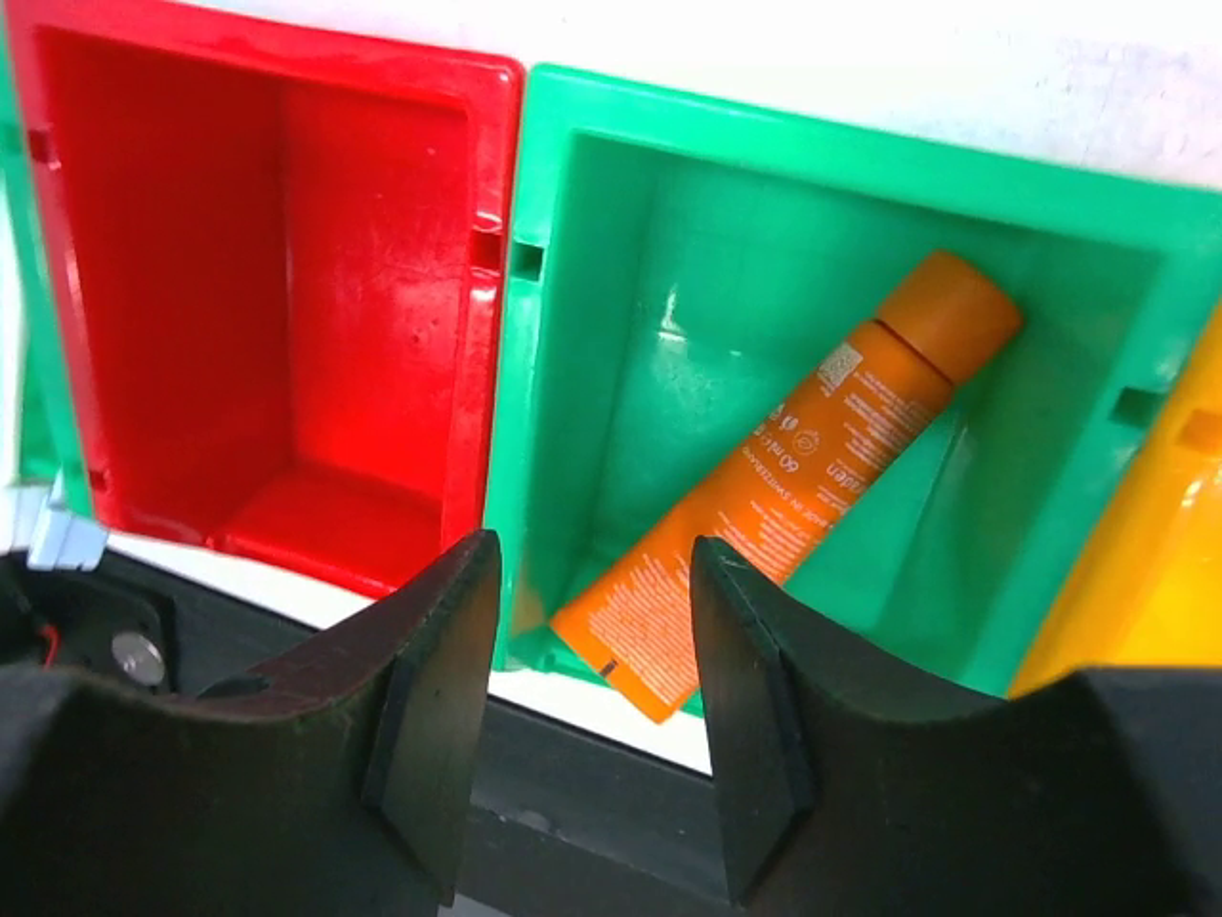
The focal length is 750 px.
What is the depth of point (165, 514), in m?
0.231
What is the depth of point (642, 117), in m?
0.131
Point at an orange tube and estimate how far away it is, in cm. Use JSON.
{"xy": [774, 497], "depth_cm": 19.6}
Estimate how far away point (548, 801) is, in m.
0.327
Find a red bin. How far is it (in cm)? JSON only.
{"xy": [273, 199], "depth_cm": 23.7}
